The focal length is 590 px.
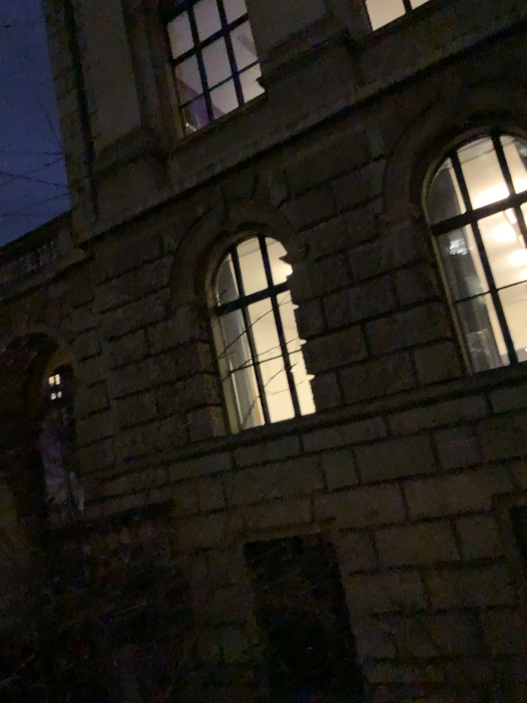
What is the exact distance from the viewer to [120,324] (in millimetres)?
1354

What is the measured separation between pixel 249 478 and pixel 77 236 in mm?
813

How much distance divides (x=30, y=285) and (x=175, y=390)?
0.39 metres

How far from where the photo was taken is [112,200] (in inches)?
45.7

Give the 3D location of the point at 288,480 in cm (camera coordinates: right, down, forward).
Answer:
(6, 33, 144)

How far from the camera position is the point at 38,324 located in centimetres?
142

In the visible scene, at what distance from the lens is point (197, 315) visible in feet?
3.69

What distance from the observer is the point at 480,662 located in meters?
1.68

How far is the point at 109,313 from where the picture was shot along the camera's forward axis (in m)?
1.34

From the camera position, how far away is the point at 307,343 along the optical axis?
1.14 metres

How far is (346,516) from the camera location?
135cm

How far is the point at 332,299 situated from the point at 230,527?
0.75 meters

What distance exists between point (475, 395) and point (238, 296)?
0.51 meters

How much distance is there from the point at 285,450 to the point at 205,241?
1.65ft

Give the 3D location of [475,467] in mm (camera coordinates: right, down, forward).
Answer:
(326, 188, 902)

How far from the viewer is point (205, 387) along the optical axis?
3.97ft

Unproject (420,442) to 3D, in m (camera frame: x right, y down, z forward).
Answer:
(0.25, 0.16, 0.93)
